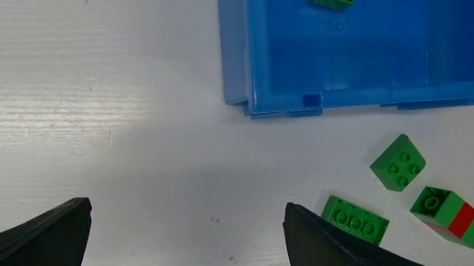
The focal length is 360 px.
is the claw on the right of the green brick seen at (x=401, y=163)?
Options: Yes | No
No

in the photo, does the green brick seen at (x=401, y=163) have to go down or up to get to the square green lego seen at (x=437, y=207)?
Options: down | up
down

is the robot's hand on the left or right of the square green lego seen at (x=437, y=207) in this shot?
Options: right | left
left

